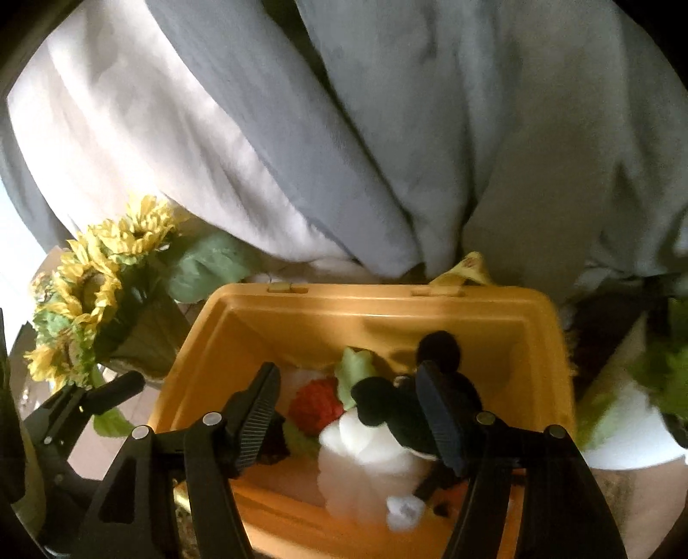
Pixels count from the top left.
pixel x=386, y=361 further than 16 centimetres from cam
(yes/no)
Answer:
yes
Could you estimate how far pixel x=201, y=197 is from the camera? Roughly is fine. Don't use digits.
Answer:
twenty-three centimetres
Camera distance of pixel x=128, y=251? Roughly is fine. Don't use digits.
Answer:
eighteen centimetres
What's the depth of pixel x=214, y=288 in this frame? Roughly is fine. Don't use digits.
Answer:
twenty-four centimetres
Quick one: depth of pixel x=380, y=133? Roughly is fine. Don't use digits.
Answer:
fifteen centimetres
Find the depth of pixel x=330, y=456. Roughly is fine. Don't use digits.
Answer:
eighteen centimetres
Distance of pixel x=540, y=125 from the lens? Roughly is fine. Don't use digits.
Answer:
eight centimetres
